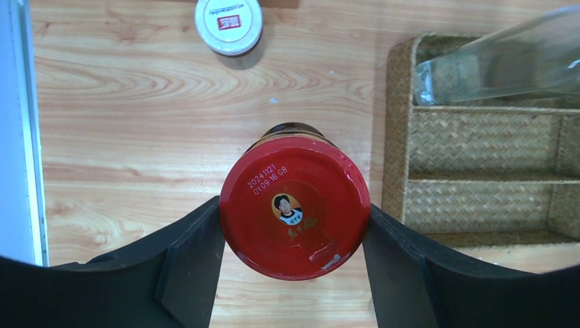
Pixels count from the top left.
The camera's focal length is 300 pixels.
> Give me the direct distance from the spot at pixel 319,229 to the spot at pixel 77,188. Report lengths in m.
0.378 metres
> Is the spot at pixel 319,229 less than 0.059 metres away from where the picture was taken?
No
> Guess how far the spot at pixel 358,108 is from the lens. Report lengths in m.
0.385 metres
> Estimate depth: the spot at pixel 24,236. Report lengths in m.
0.372 metres
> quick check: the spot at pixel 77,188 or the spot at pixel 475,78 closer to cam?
The spot at pixel 475,78
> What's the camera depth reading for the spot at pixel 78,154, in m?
0.366 metres
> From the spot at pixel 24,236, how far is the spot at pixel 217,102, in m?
0.299 metres
